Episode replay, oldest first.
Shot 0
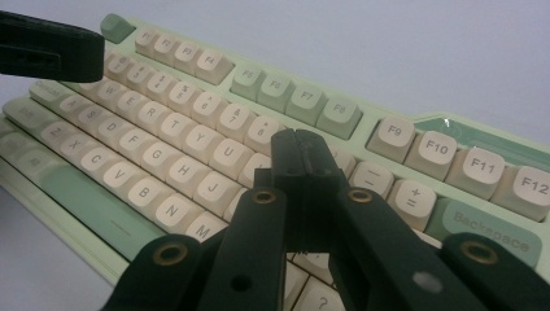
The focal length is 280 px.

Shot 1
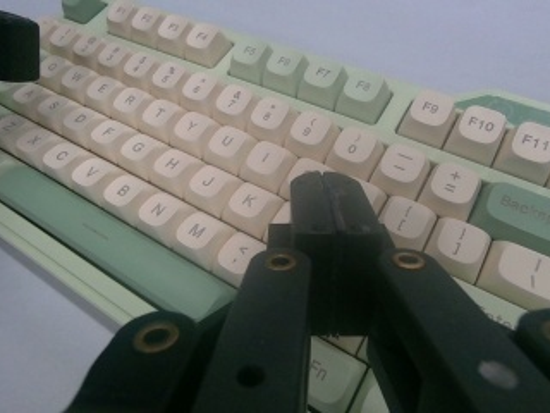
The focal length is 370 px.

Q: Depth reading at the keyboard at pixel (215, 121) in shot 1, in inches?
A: about 6.4 inches
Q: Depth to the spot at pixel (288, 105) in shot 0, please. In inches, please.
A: about 5.9 inches
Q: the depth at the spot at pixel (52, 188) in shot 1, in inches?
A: about 6.2 inches
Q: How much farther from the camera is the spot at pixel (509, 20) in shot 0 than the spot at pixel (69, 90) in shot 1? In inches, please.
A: 1.5 inches
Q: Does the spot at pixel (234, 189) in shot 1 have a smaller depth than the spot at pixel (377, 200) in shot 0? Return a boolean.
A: false
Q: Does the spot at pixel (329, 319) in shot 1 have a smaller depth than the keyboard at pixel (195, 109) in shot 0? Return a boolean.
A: true
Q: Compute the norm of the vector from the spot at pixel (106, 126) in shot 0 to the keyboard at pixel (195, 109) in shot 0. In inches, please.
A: about 2.1 inches
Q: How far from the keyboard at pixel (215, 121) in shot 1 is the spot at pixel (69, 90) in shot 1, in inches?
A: about 3.2 inches
